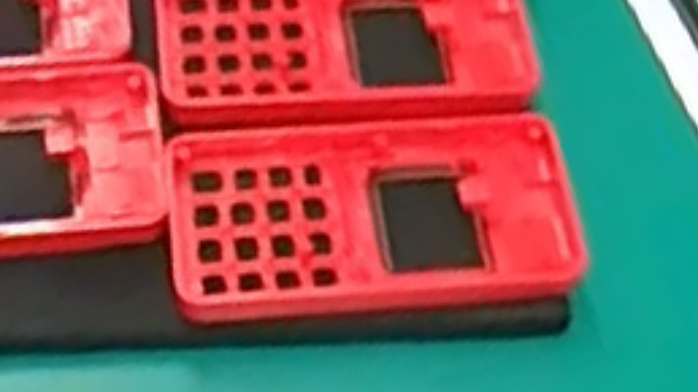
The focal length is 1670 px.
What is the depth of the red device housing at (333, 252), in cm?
50.3
